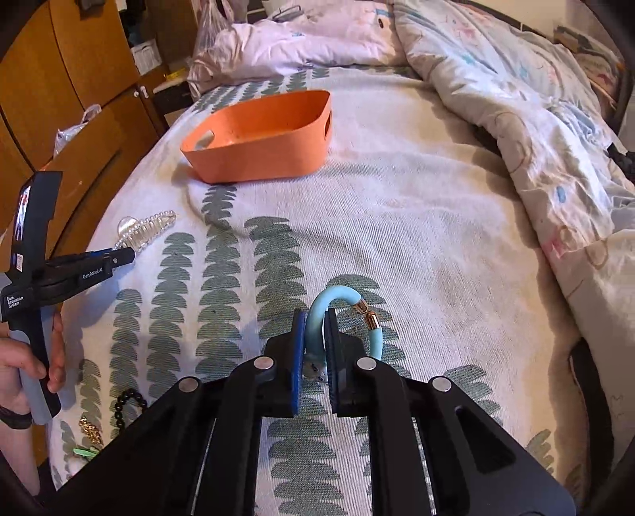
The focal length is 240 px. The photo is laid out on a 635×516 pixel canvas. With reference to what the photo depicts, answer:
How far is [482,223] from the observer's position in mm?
217

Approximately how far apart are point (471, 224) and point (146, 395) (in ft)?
1.212

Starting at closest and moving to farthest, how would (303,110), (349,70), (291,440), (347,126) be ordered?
1. (291,440)
2. (303,110)
3. (347,126)
4. (349,70)

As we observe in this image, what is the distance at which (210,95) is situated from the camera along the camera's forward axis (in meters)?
0.602

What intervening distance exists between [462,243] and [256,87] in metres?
0.635

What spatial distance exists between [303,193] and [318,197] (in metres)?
0.019

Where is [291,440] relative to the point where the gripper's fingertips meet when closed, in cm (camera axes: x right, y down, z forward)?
(-1.6, 9.1, 0.4)

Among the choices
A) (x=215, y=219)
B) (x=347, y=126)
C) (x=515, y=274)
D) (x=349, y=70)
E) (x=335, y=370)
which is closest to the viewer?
(x=335, y=370)

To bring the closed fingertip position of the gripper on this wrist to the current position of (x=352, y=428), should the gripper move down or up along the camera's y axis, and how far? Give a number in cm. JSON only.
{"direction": "down", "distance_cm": 7.7}

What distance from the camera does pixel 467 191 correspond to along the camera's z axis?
24.2cm

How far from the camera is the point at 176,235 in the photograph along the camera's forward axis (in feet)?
0.896

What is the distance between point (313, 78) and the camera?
0.509m

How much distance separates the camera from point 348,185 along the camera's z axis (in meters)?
0.269

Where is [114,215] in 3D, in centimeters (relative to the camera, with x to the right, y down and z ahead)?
(-34.0, -6.7, 31.4)

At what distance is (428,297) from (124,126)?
1.524m

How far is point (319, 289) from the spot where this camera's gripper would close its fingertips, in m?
0.074

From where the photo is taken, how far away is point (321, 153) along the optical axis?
0.891 ft

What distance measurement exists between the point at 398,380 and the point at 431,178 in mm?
267

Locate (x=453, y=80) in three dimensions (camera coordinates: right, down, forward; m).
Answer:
(0.295, -0.366, 0.357)

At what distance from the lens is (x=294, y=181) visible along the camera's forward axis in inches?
11.38

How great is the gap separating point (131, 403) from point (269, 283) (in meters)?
0.196

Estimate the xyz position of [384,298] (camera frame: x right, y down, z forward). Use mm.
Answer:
(59, 36, 195)

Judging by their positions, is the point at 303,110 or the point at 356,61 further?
the point at 356,61

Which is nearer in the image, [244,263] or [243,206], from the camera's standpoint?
[244,263]

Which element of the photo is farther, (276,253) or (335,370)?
(276,253)

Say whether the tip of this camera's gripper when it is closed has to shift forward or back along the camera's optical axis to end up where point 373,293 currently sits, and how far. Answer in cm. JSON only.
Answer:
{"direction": "forward", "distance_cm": 6.9}

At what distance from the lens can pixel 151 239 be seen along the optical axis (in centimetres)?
26.9
